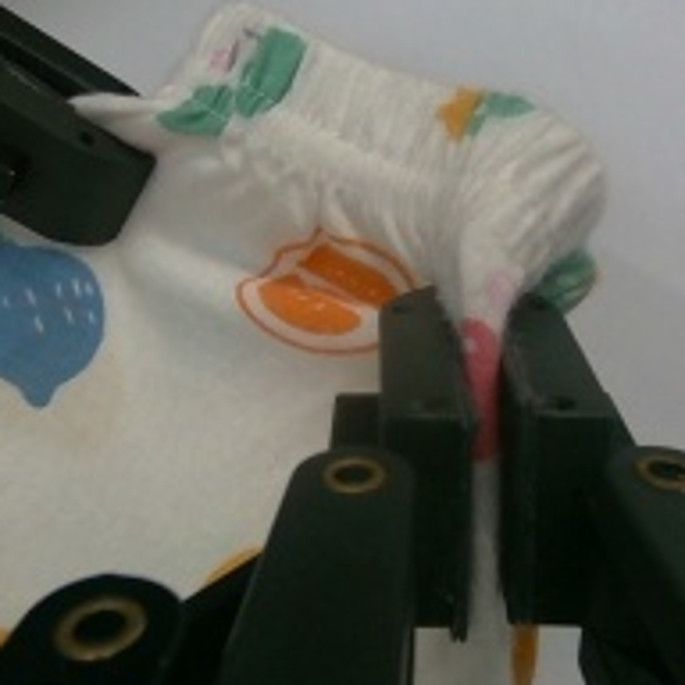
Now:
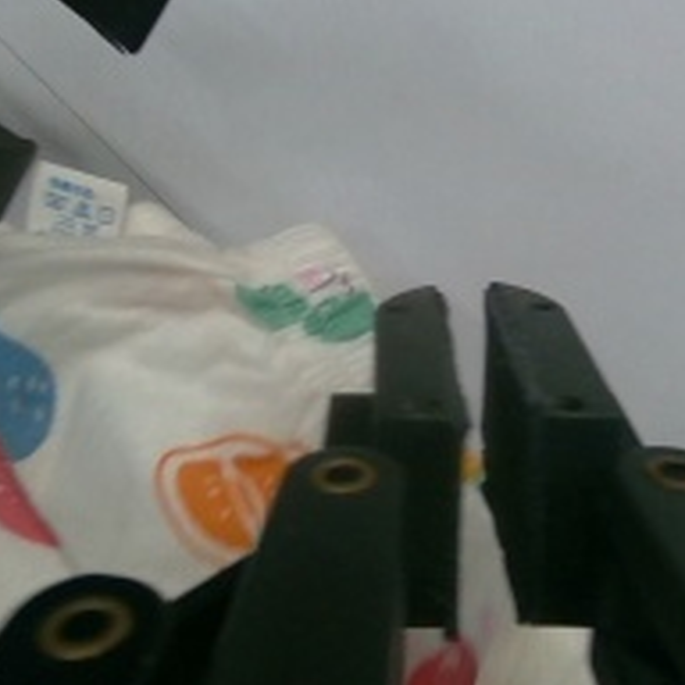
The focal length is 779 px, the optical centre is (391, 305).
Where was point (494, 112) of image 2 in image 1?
hidden
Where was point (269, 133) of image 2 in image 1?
hidden
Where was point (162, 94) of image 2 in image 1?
out of view
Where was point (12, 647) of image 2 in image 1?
on the gripper
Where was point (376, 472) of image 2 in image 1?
on the gripper
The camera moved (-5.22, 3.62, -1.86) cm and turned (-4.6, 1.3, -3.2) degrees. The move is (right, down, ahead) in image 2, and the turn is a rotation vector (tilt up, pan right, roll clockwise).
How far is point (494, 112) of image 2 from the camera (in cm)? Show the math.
Match in image 1: hidden, so can't triangulate
Depth by eye ≈ 22.7 cm
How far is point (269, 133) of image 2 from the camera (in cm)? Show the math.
Match in image 1: hidden, so can't triangulate
Depth by eye ≈ 22.7 cm
